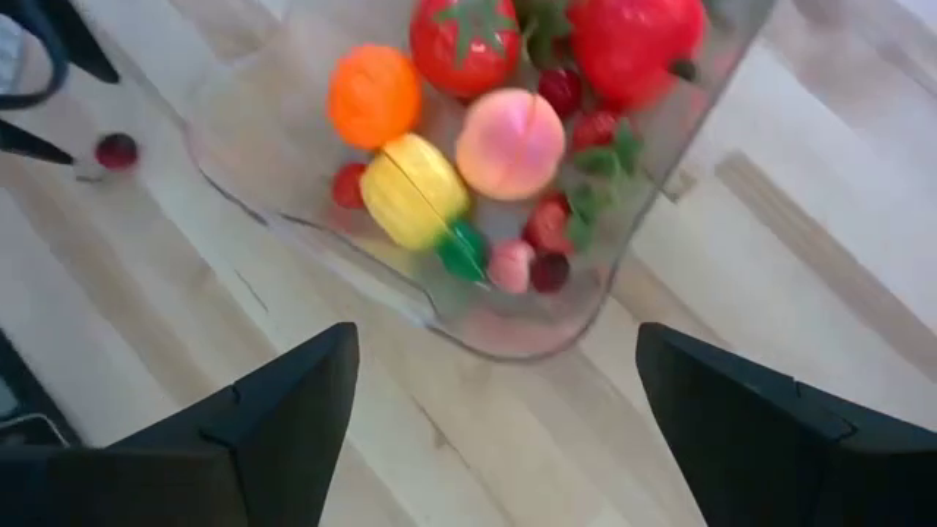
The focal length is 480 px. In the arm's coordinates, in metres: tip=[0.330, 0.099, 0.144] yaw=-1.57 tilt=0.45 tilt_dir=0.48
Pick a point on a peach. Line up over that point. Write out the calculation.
Peach: pixel (513, 138)
Where the gripper would land: (546, 305)
Error right in the image ≈ -0.013 m
Error up in the image ≈ 0.079 m
Image right, in the arm's axes = (cos(yaw), sin(yaw)) = (cos(-1.57), sin(-1.57)) = (0.001, -1.000)
Image up, in the arm's axes = (-sin(yaw), cos(yaw)) = (1.000, 0.001)
Move = error right × image right + error up × image up = -0.013 × (0.001, -1.000) + 0.079 × (1.000, 0.001) = (0.079, 0.013) m
Goal = tip + move = (0.330, 0.099) + (0.079, 0.013) = (0.409, 0.112) m
Length of the move = √(0.079² + 0.013²) = 0.080 m
Lined up before moving (within 0.02 m)? 0.080 ≥ 0.02, so no
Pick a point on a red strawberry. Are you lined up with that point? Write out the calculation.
Red strawberry: pixel (346, 183)
Where the gripper would land: (546, 305)
Error right in the image ≈ -0.103 m
Error up in the image ≈ 0.064 m
Image right, in the arm's axes = (cos(yaw), sin(yaw)) = (cos(-1.57), sin(-1.57)) = (0.001, -1.000)
Image up, in the arm's axes = (-sin(yaw), cos(yaw)) = (1.000, 0.001)
Move = error right × image right + error up × image up = -0.103 × (0.001, -1.000) + 0.064 × (1.000, 0.001) = (0.064, 0.103) m
Goal = tip + move = (0.330, 0.099) + (0.064, 0.103) = (0.394, 0.202) m
Length of the move = √(0.064² + 0.103²) = 0.121 m
Lined up (within 0.02 m)? 0.121 ≥ 0.02, so no
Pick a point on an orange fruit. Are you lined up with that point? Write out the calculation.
Orange fruit: pixel (375, 95)
Where the gripper would land: (546, 305)
Error right in the image ≈ -0.078 m
Error up in the image ≈ 0.101 m
Image right, in the arm's axes = (cos(yaw), sin(yaw)) = (cos(-1.57), sin(-1.57)) = (0.001, -1.000)
Image up, in the arm's axes = (-sin(yaw), cos(yaw)) = (1.000, 0.001)
Move = error right × image right + error up × image up = -0.078 × (0.001, -1.000) + 0.101 × (1.000, 0.001) = (0.101, 0.078) m
Goal = tip + move = (0.330, 0.099) + (0.101, 0.078) = (0.431, 0.177) m
Length of the move = √(0.101² + 0.078²) = 0.128 m
Lined up (within 0.02 m)? 0.128 ≥ 0.02, so no
